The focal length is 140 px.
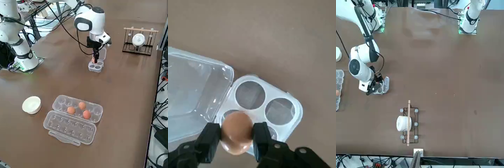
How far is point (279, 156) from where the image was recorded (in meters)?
0.089

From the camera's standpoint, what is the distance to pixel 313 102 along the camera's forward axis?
0.704 feet

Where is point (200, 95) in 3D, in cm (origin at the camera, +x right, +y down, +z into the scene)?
(-7.1, 1.7, 18.1)

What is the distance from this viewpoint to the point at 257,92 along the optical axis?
0.648ft

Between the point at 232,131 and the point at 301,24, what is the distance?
168mm

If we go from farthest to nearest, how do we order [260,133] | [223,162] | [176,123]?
[223,162] > [176,123] > [260,133]

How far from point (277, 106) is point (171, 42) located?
0.193 meters

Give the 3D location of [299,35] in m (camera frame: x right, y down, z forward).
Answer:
(0.067, -0.068, 0.195)

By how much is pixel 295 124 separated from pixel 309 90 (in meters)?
0.059

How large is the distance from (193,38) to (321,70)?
0.198 metres

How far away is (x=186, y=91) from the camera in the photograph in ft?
0.531

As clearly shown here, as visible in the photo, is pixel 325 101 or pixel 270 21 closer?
pixel 270 21

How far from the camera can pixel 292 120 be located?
188mm

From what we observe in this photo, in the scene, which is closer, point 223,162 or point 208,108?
point 208,108

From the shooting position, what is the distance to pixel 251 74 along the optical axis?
20.8 centimetres

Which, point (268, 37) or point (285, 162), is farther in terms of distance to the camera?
point (268, 37)

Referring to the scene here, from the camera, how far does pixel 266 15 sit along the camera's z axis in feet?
0.627

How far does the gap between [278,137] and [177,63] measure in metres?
0.161

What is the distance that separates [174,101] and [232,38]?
0.384 feet

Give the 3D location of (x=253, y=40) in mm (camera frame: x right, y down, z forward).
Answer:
(2, -64, 199)

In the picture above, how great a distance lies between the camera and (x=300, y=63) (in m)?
0.203

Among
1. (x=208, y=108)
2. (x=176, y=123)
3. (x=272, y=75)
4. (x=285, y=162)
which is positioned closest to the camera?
(x=285, y=162)

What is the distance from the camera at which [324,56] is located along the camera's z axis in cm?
20.0
